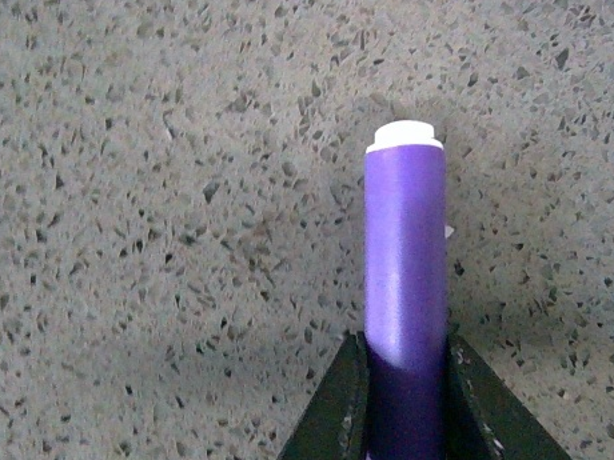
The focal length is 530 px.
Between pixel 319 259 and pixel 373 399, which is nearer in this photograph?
pixel 373 399

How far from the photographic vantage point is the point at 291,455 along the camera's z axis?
2.65 inches

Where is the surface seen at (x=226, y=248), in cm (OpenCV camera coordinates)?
(-1.7, 0.4, 11.5)

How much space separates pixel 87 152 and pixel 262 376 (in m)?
0.061

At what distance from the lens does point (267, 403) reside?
0.111m

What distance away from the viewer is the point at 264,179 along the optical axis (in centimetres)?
11.7

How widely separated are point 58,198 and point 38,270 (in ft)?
0.051

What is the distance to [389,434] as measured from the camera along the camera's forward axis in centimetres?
8.8

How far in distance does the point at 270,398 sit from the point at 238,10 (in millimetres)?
85

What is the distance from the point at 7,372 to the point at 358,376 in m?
0.075

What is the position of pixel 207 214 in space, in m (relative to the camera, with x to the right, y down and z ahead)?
(-0.021, -0.003, 0.116)

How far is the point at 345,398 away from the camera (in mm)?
78

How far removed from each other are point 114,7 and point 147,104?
0.024 meters

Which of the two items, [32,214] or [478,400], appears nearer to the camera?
[478,400]

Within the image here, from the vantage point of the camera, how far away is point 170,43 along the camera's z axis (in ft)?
0.396

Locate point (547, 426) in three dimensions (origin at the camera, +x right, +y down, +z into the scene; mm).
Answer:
(53, 43, 111)

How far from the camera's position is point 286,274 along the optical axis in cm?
11.4

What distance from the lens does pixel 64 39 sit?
121mm

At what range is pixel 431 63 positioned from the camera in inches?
4.72

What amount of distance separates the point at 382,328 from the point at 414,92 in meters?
0.056
